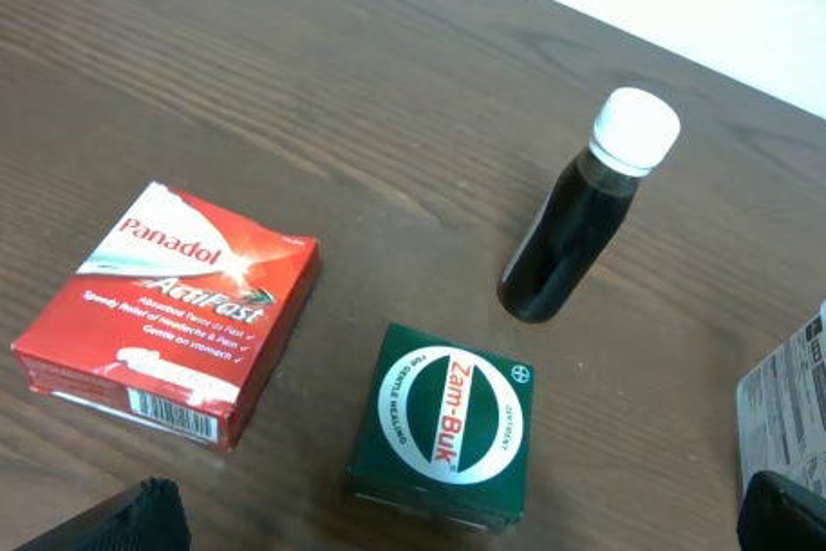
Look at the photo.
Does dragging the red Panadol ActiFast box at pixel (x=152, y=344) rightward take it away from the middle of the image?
No.

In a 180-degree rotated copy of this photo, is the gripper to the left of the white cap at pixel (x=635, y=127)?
No.

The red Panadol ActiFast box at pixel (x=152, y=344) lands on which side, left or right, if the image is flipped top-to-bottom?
Left.

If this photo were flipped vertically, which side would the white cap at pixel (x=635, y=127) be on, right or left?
Right.

